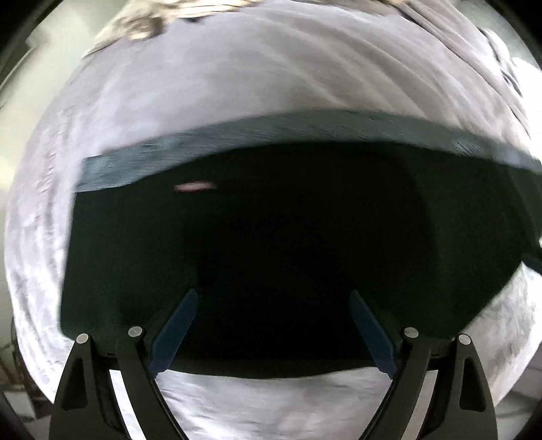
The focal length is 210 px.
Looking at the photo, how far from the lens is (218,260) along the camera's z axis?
0.153 m

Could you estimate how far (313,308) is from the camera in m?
0.144

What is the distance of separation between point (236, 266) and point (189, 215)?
0.187ft

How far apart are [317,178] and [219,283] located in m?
0.113

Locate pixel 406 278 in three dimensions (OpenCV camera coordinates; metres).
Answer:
(0.113, 0.040, 0.145)

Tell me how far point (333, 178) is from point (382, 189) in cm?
4.6

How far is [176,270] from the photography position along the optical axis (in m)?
0.153

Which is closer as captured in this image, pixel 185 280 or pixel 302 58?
pixel 185 280

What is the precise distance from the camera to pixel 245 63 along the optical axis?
21.7 cm

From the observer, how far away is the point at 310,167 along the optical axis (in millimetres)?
166

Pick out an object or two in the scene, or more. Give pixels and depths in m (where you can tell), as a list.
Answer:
- pale lilac sheet (237, 78): 0.212 m
- grey-blue ribbed waistband (271, 132)
- pants (271, 237): 0.155 m

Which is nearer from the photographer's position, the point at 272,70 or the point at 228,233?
the point at 228,233

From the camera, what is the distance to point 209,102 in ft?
0.677

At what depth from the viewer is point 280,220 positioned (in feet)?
0.516

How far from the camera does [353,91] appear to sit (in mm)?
198

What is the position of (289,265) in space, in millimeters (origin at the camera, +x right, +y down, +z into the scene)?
(14, 26, 151)

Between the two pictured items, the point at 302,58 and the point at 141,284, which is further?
the point at 302,58

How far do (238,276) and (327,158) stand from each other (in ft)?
0.396
